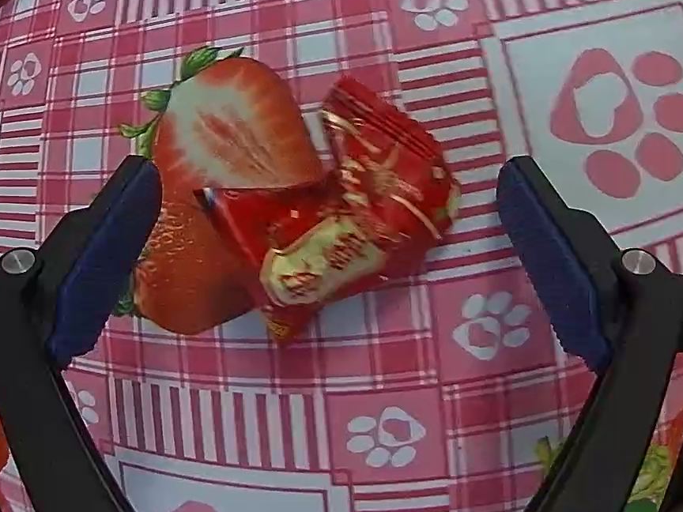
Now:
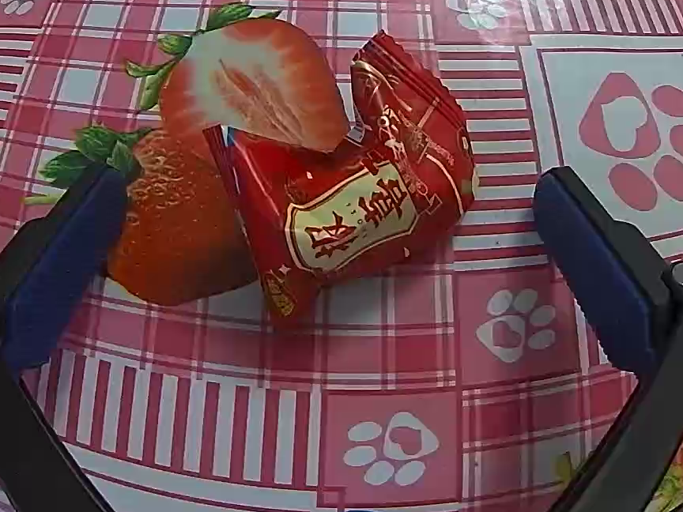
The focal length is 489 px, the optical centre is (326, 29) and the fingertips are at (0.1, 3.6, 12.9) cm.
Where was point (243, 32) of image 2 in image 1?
[213, 77]
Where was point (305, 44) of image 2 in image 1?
[269, 79]
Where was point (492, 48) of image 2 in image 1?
[452, 47]
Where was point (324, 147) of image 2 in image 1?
[301, 181]
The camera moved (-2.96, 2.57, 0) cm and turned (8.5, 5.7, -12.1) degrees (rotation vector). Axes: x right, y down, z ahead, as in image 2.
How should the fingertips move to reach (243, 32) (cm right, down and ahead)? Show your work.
Match in image 1: (213, 77)
Lens distortion: small
Without the rotation = (213, 77) rotated by (-8.5, -5.7, 12.1) degrees = (141, 122)
Shift in x = 141 - 243 = -102 px
Pixels from centre = 141 - 326 = -185 px
Depth = (focal length × move right - pixels from centre × move ahead) / shift = (489 × (-2.96) - (-185) × 0) / (-102) = (-1447.44 - 0) / (-102) = -1447.44 / (-102) = 14.2 cm
Right of the camera = (x - centre x) × depth / focal length = (243 - 326) × 14.2 / 489 = -2.4 cm
Down from the camera = (y - centre y) × depth / focal length = (32 - 29) × 14.2 / 489 = 0.1 cm
From the fingertips = (right, down, depth) - fingertips = (-2.4, 0.1, 14.2) - (0.1, 3.6, 12.9) = (-2.5, -3.5, 1.3) cm
Between the fingers? no
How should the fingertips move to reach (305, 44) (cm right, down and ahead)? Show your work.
Match in image 1: (269, 79)
Lens distortion: small
Without the rotation = (269, 79) rotated by (-8.5, -5.7, 12.1) degrees = (200, 136)
Shift in x = 200 - 305 = -105 px
Pixels from centre = 200 - 326 = -126 px
Depth = (focal length × move right - pixels from centre × move ahead) / shift = (489 × (-2.96) - (-126) × 0) / (-105) = (-1447.44 - 0) / (-105) = -1447.44 / (-105) = 13.8 cm
Right of the camera = (x - centre x) × depth / focal length = (305 - 326) × 13.8 / 489 = -0.6 cm
Down from the camera = (y - centre y) × depth / focal length = (44 - 29) × 13.8 / 489 = 0.4 cm
From the fingertips = (right, down, depth) - fingertips = (-0.6, 0.4, 13.8) - (0.1, 3.6, 12.9) = (-0.7, -3.2, 0.9) cm
Between the fingers? no
